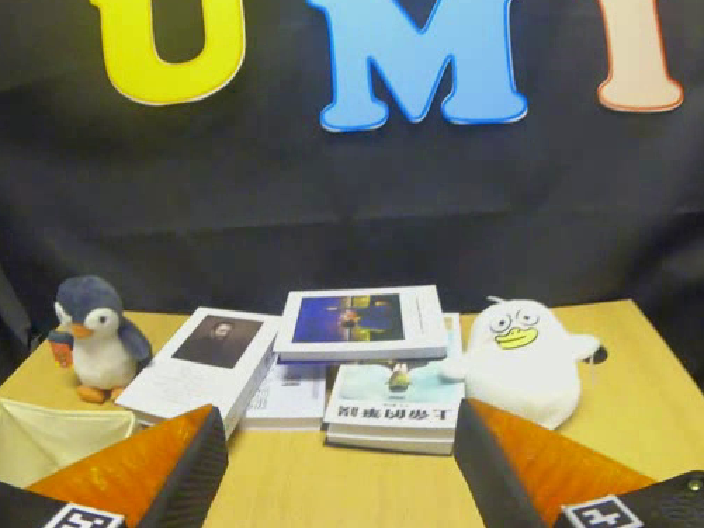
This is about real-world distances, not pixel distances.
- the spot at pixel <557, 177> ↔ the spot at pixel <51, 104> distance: 1.040 m.
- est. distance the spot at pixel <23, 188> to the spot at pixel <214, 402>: 0.796 m.
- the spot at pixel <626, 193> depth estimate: 0.739 m.
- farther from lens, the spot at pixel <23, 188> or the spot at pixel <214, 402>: The spot at pixel <23, 188>.
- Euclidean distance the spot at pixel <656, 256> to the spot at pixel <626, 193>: 0.167 m.
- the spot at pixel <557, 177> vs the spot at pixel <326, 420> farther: The spot at pixel <557, 177>.
